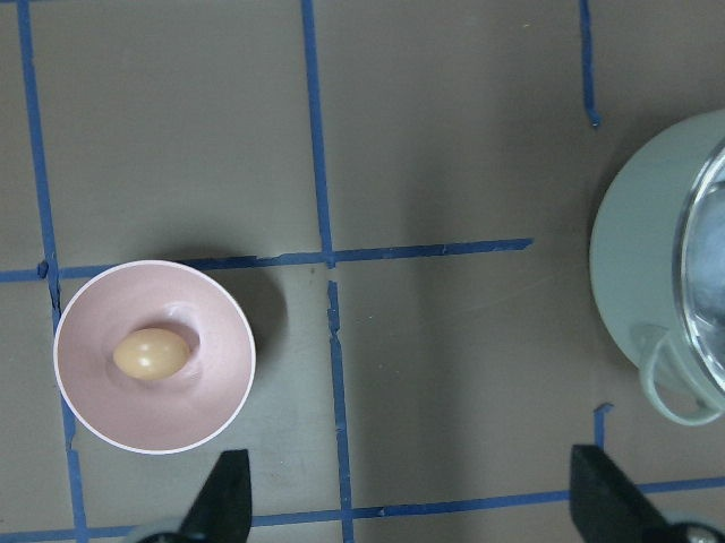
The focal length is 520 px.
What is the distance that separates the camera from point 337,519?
46.7 centimetres

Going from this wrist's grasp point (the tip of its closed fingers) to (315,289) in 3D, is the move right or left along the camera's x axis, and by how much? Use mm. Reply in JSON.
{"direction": "left", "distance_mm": 56}

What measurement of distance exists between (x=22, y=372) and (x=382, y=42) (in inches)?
15.95

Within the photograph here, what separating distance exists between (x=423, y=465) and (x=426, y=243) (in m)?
0.198

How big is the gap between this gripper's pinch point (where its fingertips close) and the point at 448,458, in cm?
33.1

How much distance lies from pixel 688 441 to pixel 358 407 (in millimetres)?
305

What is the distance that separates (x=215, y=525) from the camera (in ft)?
0.376

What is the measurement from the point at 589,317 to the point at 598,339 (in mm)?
22

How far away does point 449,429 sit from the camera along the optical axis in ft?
1.522

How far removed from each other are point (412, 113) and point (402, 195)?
0.067 m

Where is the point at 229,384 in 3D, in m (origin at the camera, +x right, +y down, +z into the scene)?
(-0.112, 0.092, 0.424)

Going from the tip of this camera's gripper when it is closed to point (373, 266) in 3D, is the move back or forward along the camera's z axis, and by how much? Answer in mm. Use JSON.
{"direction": "forward", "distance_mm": 283}

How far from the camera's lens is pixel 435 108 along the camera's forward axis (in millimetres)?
433

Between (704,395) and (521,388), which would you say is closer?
(704,395)

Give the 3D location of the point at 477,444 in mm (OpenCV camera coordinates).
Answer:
(98, 155, 467)

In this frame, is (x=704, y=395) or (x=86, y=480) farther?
(x=86, y=480)

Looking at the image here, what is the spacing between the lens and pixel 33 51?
410 millimetres

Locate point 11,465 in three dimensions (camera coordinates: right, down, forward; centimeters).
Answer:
(-30.4, 16.7, 44.5)

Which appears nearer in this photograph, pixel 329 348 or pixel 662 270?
pixel 662 270

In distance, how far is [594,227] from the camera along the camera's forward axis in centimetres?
43.7

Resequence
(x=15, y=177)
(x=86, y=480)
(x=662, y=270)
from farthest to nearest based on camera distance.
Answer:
1. (x=86, y=480)
2. (x=15, y=177)
3. (x=662, y=270)

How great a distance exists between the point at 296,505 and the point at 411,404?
136 millimetres

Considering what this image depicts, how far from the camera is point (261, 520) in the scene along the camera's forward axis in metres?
0.462

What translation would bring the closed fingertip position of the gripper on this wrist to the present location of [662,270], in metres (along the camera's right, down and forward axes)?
(0.192, -0.058, 0.201)

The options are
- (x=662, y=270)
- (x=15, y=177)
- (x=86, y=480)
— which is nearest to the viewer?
(x=662, y=270)

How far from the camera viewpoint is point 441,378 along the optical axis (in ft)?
1.504

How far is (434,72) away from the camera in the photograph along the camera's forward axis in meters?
0.429
